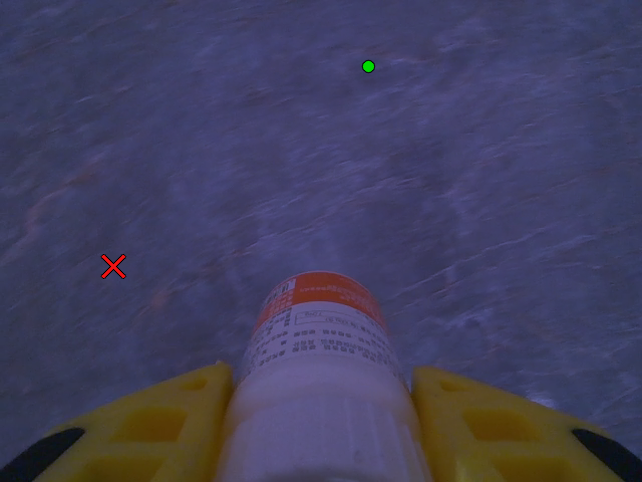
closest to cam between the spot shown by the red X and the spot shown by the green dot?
The spot shown by the green dot

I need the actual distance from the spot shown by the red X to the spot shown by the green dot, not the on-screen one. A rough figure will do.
217mm

